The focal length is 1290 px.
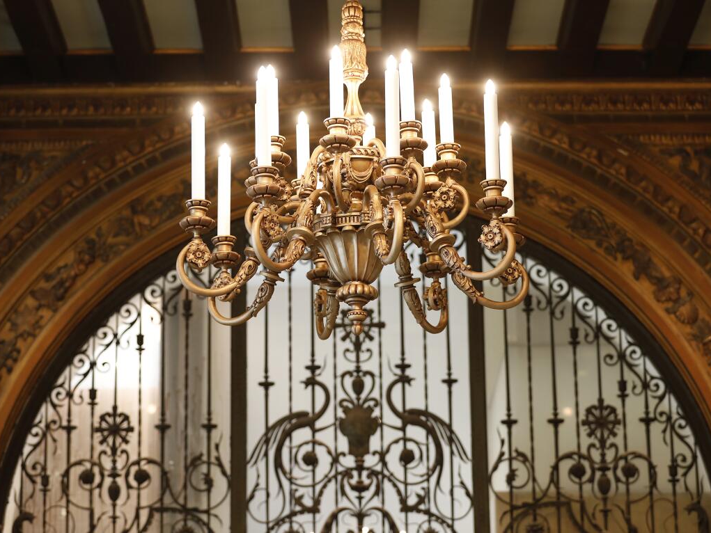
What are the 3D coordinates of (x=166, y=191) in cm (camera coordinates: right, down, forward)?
(-99, -39, 677)

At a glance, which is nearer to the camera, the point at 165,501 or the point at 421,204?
the point at 421,204

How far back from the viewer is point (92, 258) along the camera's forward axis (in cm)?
665

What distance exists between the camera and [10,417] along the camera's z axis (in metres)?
6.40

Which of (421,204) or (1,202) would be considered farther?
(1,202)

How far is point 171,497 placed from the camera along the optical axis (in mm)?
6507

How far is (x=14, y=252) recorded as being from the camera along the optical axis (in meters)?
6.55

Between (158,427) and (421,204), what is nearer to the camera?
(421,204)

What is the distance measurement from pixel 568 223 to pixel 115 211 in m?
2.35

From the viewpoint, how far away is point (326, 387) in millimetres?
6615

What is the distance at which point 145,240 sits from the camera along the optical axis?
668cm

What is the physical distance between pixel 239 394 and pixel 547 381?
157cm

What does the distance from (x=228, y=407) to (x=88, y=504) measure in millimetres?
848

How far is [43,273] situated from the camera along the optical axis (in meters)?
6.60

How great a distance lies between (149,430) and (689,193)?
3.01m

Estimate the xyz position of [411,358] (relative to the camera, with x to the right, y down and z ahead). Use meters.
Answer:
(0.29, 0.47, 6.65)

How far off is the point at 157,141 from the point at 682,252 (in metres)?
2.75

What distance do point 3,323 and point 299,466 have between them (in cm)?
165

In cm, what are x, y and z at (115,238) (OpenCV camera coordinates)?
(-124, -15, 668)

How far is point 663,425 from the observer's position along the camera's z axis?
653 cm

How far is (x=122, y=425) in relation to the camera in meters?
6.59
